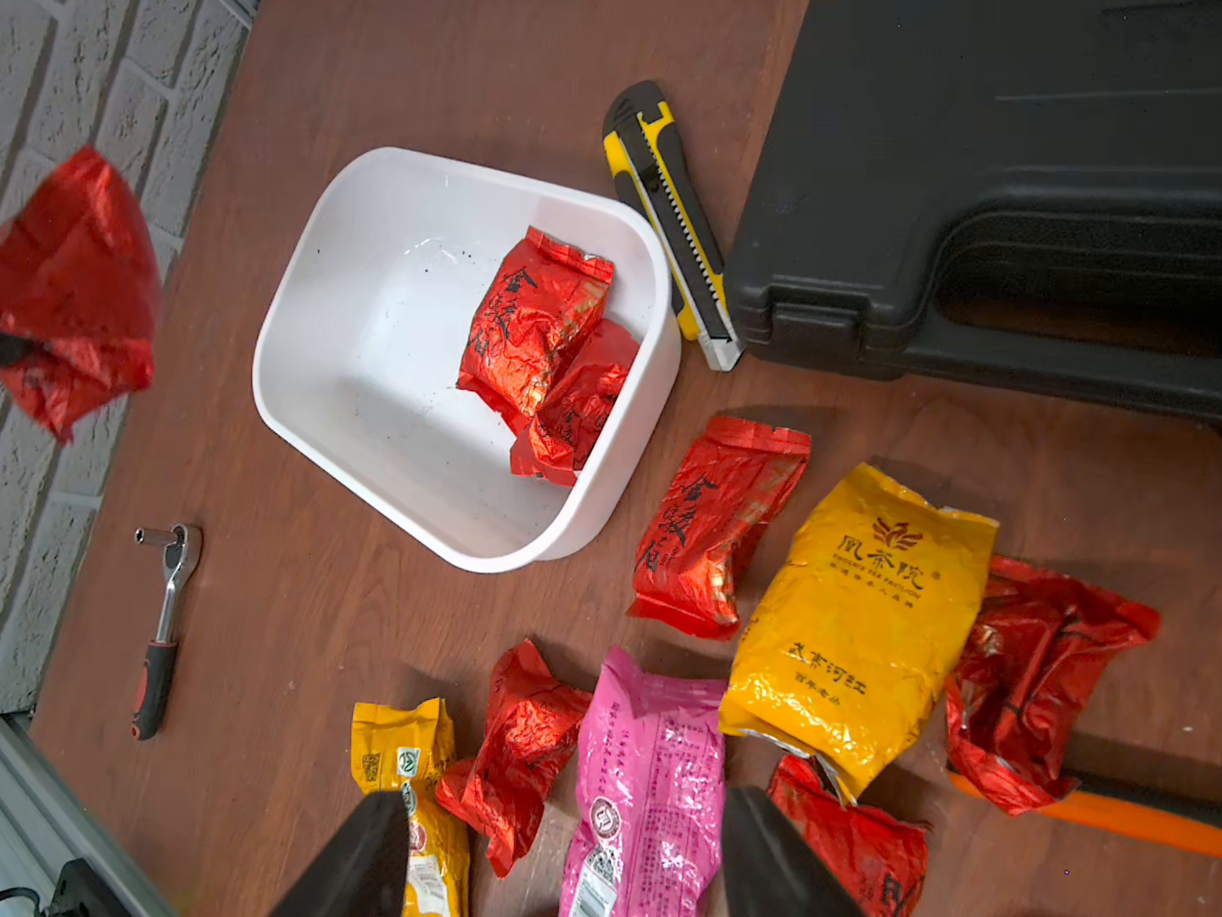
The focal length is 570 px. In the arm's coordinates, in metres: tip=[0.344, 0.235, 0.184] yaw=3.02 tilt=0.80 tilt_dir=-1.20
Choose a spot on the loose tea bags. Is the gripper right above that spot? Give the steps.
Loose tea bags: at (856, 617)
Where the gripper would land: (731, 722)
Gap right in the image ~ 0.045 m
Gap up in the image ~ 0.036 m
Image right, in the arm's axes = (cos(yaw), sin(yaw)) = (cos(3.02), sin(3.02)) = (-0.993, 0.121)
Image up, in the arm's axes = (-sin(yaw), cos(yaw)) = (-0.121, -0.993)
Move = gap right * image right + gap up * image up = 0.045 * (-0.993, 0.121) + 0.036 * (-0.121, -0.993) = (-0.049, -0.030) m
Goal = tip + move = (0.344, 0.235) + (-0.049, -0.030) = (0.295, 0.205) m
Length of the move = sqrt((-0.049)**2 + (-0.030)**2) = 0.057 m
Lined up (within 0.02 m)? 0.057 >= 0.02, so no
